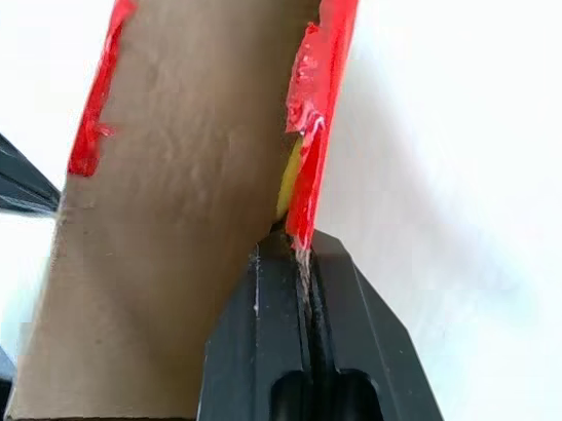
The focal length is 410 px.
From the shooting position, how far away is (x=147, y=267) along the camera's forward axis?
4.06 inches

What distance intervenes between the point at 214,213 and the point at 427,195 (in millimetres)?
92

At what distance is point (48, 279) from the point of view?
0.307 ft

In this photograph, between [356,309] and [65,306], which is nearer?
[356,309]

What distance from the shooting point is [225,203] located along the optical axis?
0.113 metres

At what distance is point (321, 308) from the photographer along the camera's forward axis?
0.066 metres

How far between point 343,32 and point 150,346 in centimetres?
8.0

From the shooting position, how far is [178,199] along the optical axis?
0.111 metres

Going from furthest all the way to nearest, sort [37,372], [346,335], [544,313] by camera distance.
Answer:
[544,313]
[37,372]
[346,335]

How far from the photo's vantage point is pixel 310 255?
0.240 ft

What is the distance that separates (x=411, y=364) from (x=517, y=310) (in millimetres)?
104

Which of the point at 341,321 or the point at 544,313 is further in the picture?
the point at 544,313

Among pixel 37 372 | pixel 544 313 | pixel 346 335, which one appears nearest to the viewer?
pixel 346 335

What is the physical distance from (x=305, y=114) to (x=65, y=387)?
0.257ft

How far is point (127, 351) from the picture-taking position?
0.308ft

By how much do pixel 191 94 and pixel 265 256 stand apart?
6.6 centimetres

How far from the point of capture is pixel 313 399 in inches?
2.40

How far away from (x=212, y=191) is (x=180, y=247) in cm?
1.8

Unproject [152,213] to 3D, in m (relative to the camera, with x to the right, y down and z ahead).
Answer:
(-0.035, 0.001, 0.108)

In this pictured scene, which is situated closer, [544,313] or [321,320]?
[321,320]

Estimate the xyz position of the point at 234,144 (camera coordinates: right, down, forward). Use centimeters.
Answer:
(-1.4, -1.9, 11.7)

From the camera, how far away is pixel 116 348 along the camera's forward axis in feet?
0.308

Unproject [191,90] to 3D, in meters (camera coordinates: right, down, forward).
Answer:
(-0.026, -0.035, 0.117)
